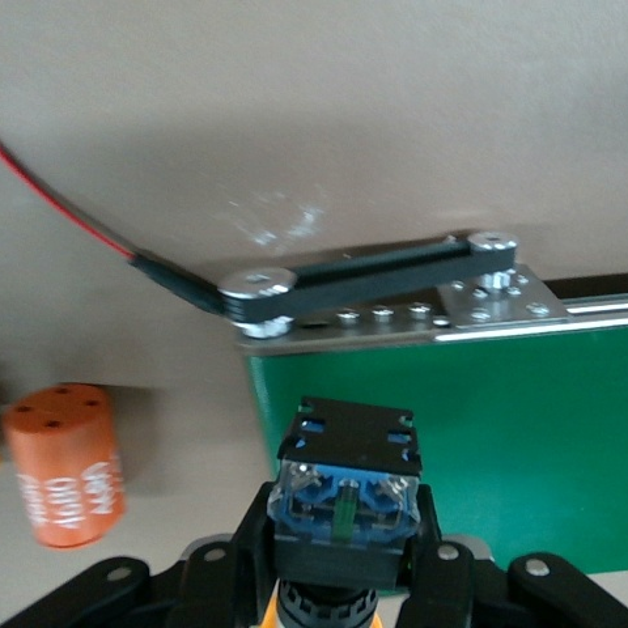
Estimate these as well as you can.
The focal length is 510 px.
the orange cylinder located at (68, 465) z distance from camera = 25.6 cm
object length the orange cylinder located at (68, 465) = 9.0 cm
